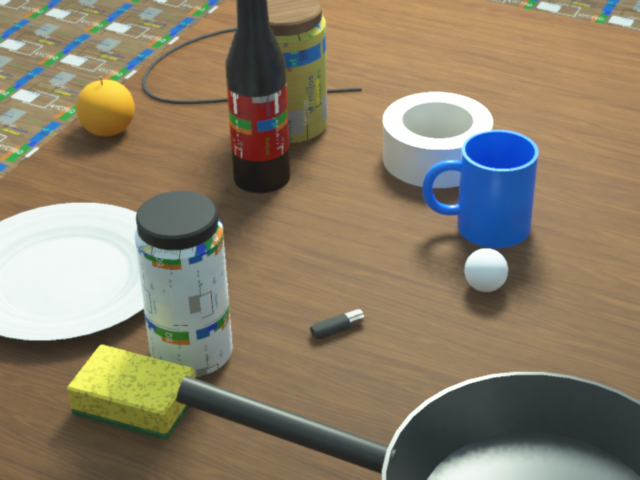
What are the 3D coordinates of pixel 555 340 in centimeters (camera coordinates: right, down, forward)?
(20.8, 8.9, 109.9)

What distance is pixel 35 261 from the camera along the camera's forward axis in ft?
3.938

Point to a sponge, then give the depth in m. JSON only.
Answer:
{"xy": [129, 392], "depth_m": 1.011}

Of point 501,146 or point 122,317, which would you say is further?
point 501,146

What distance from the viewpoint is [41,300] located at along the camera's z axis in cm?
115.2

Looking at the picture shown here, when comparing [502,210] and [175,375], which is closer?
[175,375]

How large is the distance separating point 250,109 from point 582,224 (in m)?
0.350

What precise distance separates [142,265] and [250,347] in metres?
0.145

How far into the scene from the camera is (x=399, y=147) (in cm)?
128.6

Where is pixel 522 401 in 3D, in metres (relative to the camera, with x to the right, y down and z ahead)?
(0.163, 0.130, 1.002)

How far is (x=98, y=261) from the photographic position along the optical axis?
1.198 metres

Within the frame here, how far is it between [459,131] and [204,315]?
0.446 meters

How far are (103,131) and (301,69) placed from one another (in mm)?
233

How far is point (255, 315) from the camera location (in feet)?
3.724

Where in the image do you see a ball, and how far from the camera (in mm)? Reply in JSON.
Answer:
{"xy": [486, 270], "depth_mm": 1130}

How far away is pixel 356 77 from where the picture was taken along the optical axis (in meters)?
1.485

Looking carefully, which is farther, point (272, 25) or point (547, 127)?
point (547, 127)

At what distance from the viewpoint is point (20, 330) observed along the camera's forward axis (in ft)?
3.622

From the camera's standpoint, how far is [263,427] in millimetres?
947
